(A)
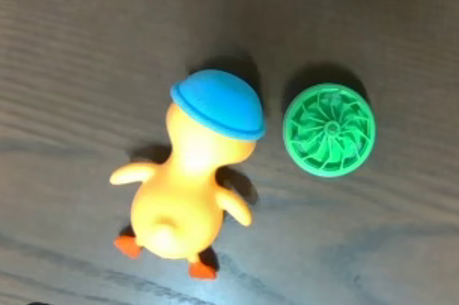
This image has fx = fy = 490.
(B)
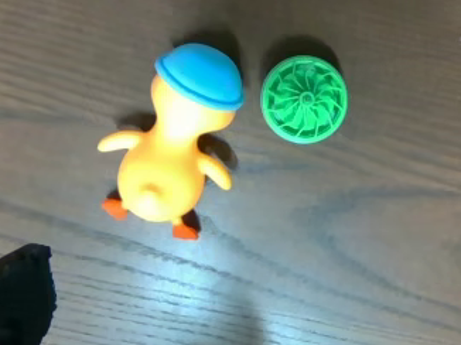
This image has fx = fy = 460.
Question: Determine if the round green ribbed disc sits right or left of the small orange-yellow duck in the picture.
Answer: Right.

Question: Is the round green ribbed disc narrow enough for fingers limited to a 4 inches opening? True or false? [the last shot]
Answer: True.

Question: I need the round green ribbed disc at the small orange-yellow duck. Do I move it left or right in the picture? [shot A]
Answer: Left.

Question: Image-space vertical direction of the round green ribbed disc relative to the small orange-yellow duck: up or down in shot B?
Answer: Up.

